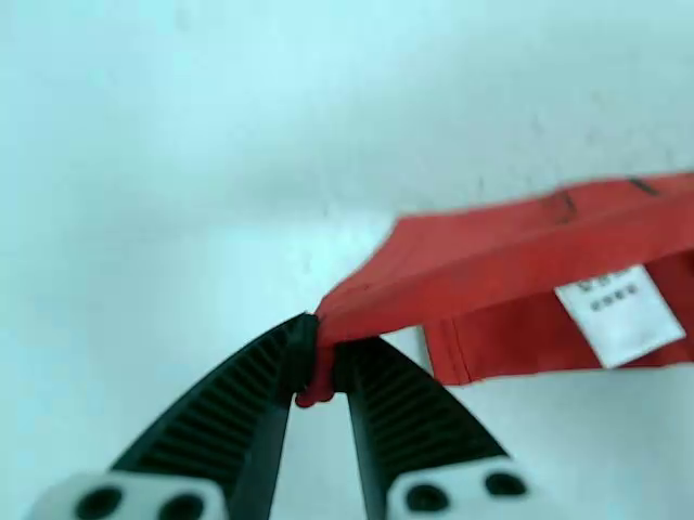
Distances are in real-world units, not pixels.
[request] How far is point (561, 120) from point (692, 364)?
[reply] roughly 15.4 centimeters
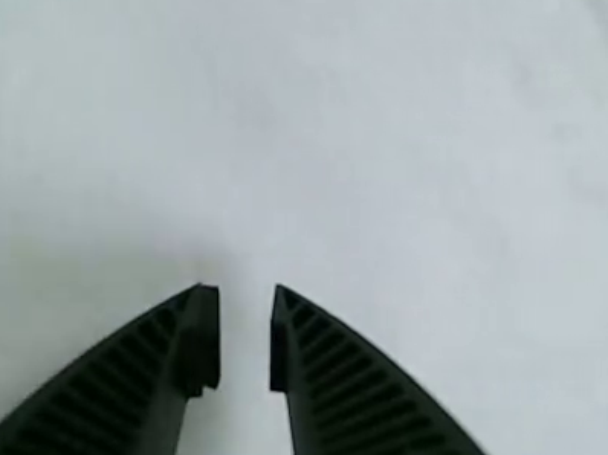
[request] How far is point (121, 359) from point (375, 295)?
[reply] roughly 5.6 centimeters
